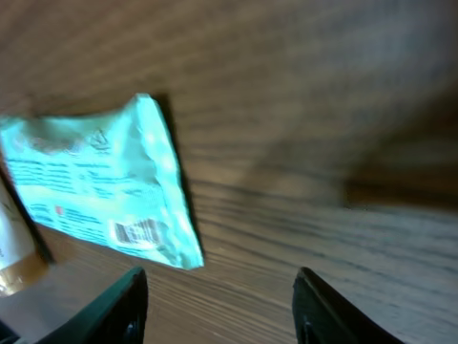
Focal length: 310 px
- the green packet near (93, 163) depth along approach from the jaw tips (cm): 7.6
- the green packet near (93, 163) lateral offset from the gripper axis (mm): left: 66
